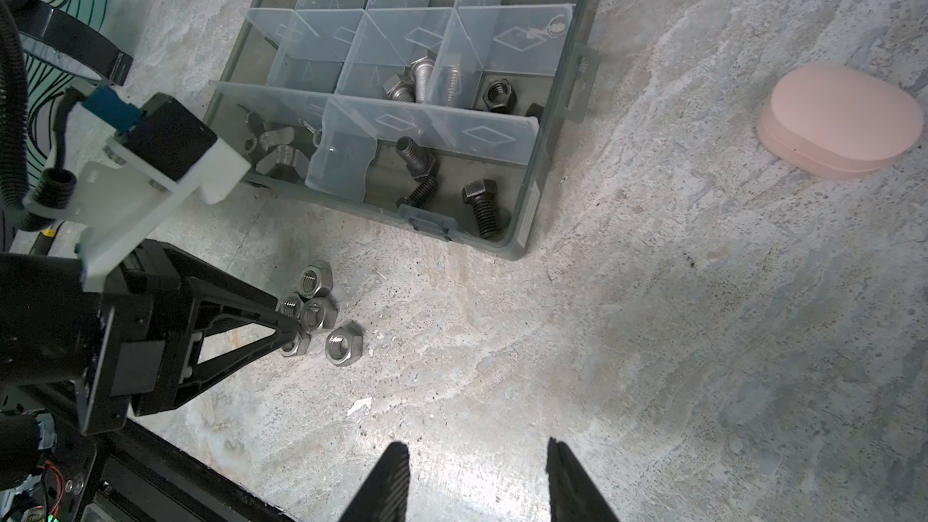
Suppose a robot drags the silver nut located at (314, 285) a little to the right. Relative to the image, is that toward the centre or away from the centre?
Toward the centre.
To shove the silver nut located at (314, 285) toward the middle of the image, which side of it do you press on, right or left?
Left.
